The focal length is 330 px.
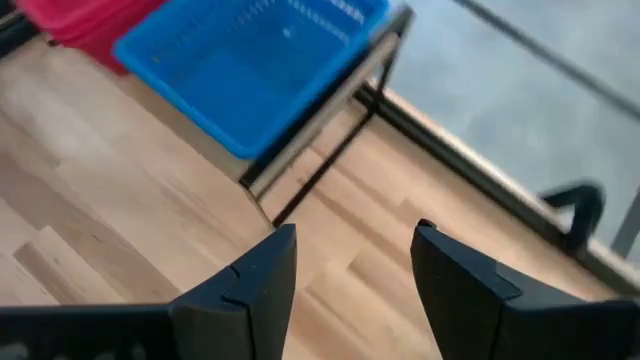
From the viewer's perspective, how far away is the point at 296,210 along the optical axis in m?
0.40

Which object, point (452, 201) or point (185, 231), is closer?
point (185, 231)

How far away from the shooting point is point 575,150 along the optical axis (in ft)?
4.67

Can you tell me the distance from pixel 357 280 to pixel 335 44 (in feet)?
0.84

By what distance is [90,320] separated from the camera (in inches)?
1.35

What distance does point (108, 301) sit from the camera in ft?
1.14

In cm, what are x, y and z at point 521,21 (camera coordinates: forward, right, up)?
(162.1, 96.9, 80.5)

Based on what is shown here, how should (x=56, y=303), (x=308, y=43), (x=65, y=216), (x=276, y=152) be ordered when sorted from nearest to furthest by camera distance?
1. (x=276, y=152)
2. (x=308, y=43)
3. (x=56, y=303)
4. (x=65, y=216)

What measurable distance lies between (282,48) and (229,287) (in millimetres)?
259

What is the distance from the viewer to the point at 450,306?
3.14 inches

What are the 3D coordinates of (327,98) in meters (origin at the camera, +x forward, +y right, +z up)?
(0.236, -0.001, 0.060)

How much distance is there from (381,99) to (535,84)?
1456mm

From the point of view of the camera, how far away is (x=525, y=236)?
412 millimetres

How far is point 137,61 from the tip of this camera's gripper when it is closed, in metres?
0.19

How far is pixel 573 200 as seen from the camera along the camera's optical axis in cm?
42.2

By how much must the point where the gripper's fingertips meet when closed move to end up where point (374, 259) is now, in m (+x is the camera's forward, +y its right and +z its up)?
(0.278, 0.044, -0.074)

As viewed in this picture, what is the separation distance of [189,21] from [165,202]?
0.22 m

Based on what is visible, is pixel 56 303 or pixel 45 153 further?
pixel 45 153

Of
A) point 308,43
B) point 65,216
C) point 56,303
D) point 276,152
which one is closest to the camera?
point 276,152

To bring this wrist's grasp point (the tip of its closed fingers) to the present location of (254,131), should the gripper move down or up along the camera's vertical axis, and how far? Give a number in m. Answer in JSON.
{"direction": "up", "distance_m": 0.059}

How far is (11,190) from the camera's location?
37.5cm

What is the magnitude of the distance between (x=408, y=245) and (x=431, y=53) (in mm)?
1365

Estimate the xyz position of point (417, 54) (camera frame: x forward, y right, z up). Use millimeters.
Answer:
(1508, 412, 590)

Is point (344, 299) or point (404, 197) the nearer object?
point (344, 299)

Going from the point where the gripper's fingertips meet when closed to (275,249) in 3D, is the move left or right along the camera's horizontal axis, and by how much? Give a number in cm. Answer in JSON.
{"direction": "left", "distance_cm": 2.4}

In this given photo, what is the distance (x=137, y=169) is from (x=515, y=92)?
159.7cm

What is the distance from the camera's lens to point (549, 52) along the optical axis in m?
1.58
